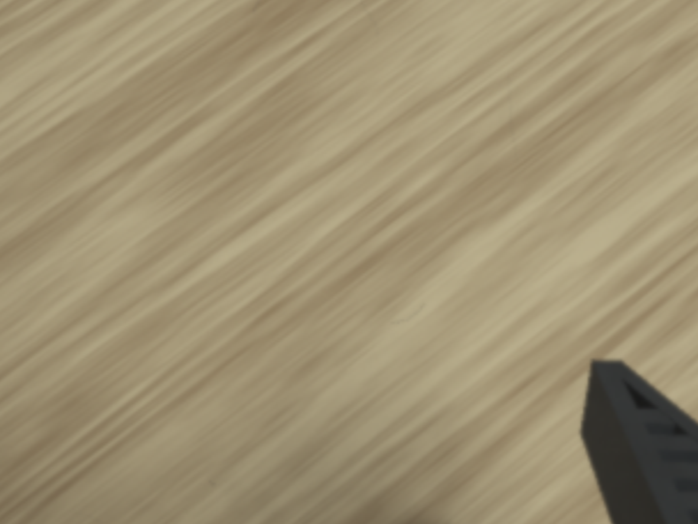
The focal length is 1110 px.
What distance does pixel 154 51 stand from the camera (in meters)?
0.23

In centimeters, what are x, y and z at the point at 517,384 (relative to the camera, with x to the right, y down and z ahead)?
(3.2, 2.3, 21.4)

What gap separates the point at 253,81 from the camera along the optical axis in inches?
9.01

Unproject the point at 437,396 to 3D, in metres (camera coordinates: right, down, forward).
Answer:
(0.017, 0.025, 0.214)

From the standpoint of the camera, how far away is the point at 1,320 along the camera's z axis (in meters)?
0.22

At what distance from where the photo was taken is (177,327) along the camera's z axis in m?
0.22

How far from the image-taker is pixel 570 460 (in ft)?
0.69

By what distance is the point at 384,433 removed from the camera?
0.695 feet

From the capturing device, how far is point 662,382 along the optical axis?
21.5cm

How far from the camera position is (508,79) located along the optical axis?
230mm

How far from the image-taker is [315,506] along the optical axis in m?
0.21
